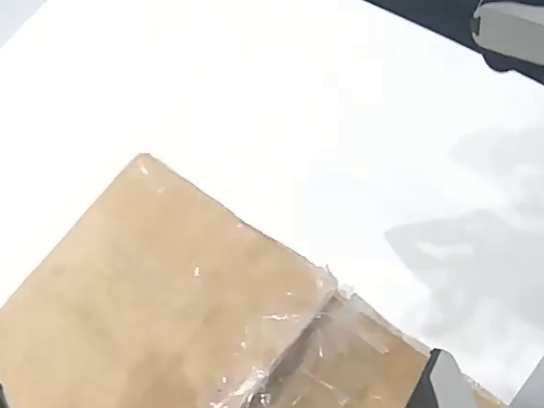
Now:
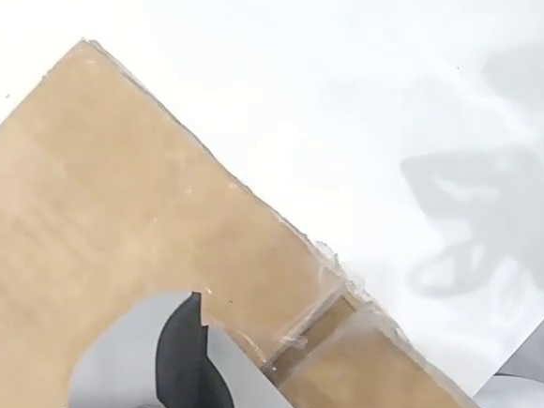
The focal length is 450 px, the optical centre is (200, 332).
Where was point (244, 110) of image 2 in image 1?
[258, 201]
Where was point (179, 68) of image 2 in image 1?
[205, 175]
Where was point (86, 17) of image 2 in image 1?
[133, 145]
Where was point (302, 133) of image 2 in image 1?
[307, 215]
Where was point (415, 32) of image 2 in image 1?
[390, 132]
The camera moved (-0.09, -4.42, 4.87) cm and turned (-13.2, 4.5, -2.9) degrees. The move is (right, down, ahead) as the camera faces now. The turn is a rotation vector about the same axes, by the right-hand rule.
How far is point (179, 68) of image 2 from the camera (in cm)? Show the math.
In image 1: (205, 175)
Lens distortion: too large to triangulate
Depth by eye ≈ 31.2 cm
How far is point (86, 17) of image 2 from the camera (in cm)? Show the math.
In image 1: (133, 145)
Lens distortion: too large to triangulate
Depth by eye ≈ 31.8 cm
